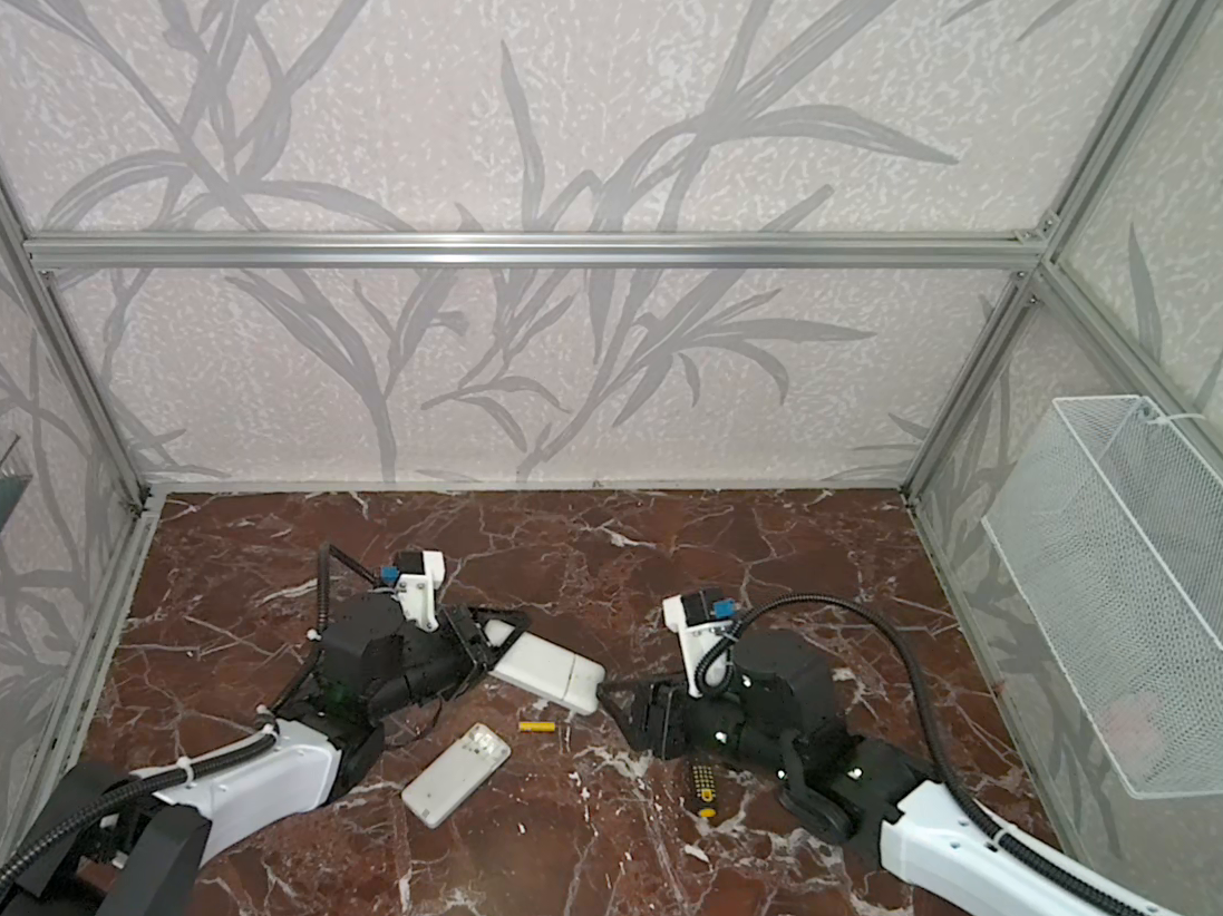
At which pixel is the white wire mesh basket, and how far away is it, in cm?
(1188, 645), 65.3 cm
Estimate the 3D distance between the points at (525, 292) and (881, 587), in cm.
62.9
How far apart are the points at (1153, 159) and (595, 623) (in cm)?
77.9
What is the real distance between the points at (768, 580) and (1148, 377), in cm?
47.1
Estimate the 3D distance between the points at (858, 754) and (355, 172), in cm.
78.6
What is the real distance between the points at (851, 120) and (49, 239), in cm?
91.6
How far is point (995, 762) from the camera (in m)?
0.97
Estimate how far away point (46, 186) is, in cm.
92.8
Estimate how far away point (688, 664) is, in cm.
71.8
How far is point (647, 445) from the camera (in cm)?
124.3
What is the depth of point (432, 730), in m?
0.78
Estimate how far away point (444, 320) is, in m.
1.08
